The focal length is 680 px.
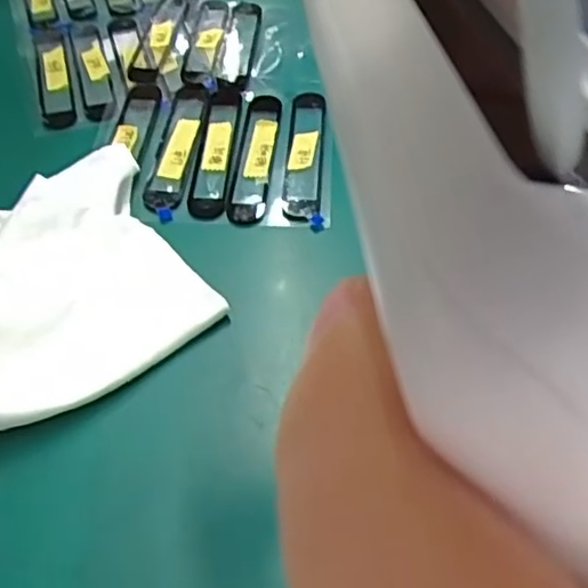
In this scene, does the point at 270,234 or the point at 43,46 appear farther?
the point at 43,46

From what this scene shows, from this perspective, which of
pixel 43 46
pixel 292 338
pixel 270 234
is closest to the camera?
pixel 292 338

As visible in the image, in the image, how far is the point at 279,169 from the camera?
291mm

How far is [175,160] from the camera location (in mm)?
293

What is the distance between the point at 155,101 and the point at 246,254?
0.100 meters

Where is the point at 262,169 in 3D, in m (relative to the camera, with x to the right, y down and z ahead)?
(-0.014, -0.053, 0.290)

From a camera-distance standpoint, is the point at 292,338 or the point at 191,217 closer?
the point at 292,338

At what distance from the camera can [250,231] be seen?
270mm

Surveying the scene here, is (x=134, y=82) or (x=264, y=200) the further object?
(x=134, y=82)

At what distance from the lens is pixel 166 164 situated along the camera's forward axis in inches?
11.42

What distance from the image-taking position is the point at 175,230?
271 mm

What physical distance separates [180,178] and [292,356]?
0.330 feet

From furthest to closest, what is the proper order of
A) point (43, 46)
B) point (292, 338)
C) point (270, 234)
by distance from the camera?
point (43, 46) → point (270, 234) → point (292, 338)

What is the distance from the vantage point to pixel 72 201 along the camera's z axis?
0.270 meters

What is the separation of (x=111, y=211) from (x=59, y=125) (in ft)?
0.235

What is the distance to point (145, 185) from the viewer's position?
283mm

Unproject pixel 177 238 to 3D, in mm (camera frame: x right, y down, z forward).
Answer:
(-46, -22, 269)

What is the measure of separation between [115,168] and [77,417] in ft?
0.371

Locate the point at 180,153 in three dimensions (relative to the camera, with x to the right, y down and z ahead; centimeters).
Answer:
(-4.9, -6.0, 29.5)

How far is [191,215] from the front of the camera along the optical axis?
0.903 ft

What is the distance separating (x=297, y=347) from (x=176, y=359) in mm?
41

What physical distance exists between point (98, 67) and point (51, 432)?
0.196 metres

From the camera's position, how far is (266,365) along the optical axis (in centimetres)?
23.1
